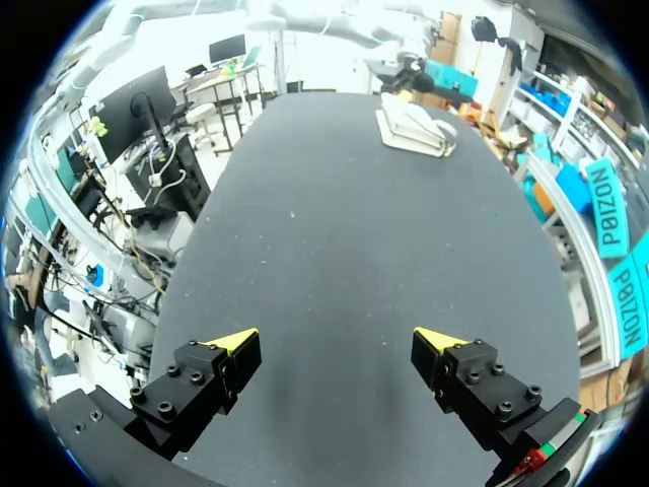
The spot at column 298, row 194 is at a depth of 31.6 cm.
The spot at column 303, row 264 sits 25.3 cm from the camera.
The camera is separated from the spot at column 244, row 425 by 15.0 cm.
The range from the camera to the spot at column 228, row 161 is 36.9 cm.
